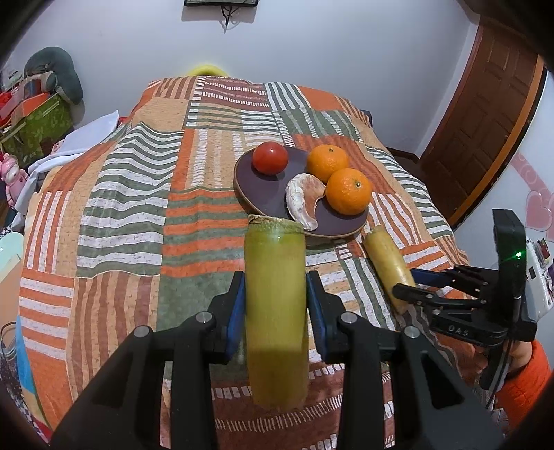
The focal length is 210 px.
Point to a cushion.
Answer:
[64,68]

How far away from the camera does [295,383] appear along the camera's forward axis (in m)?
0.09

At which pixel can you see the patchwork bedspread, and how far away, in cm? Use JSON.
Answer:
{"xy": [121, 215], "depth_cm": 20.2}

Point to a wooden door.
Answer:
(485, 121)

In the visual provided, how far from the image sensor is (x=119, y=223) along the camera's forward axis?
0.643ft

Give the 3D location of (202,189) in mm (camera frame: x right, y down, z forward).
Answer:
(-93, -42, 251)

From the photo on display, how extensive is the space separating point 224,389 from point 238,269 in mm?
113

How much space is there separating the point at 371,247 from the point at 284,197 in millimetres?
129

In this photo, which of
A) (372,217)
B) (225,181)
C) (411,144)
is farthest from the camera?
(411,144)

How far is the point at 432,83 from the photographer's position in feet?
4.01

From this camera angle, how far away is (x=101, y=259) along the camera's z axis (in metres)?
0.17

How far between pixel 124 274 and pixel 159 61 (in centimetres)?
131.6

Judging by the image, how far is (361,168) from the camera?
0.39 meters

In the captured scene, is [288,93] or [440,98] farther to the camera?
[440,98]

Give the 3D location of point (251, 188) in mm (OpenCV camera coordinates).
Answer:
(-33, -44, 260)

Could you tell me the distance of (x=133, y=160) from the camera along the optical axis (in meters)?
0.24

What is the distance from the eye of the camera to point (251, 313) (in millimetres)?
98

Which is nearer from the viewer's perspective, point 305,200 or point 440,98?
point 305,200

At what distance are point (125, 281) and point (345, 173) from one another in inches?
11.04

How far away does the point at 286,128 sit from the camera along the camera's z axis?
0.44 meters
